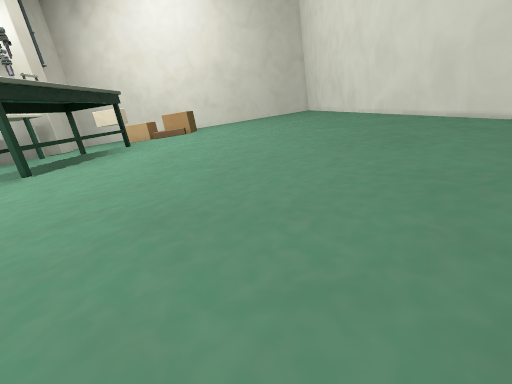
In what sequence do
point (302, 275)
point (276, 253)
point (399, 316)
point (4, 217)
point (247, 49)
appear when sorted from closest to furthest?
point (399, 316), point (302, 275), point (276, 253), point (4, 217), point (247, 49)

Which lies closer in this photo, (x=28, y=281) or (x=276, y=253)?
(x=276, y=253)

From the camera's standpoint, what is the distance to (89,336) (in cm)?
34.3

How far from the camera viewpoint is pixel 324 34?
4231 mm

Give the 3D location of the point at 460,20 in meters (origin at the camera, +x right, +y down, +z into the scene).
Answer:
(1.193, -1.000, 1.511)

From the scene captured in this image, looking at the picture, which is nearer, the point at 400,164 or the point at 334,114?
the point at 400,164

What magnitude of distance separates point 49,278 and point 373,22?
3155 millimetres

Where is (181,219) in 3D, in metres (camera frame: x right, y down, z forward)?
(-0.200, 0.074, 0.697)

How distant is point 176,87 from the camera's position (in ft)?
20.951

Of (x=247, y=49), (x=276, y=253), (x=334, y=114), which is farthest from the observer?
(x=247, y=49)

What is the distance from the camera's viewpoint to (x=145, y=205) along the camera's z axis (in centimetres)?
87.3

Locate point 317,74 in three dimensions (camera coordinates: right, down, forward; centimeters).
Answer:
(120.8, -230.7, 508.5)

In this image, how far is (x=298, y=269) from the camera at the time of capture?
1.343ft

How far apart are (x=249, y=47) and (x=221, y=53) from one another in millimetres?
677

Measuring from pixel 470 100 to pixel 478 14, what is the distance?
44.0 centimetres

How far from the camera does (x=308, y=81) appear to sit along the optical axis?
6033 millimetres

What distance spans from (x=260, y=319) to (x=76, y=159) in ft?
12.151

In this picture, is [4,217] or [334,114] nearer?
[4,217]

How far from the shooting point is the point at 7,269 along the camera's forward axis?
57.4cm

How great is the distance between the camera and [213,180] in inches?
41.66

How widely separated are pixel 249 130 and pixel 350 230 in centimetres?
291.9

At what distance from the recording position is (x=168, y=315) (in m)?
0.357

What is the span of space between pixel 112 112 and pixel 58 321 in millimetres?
5391
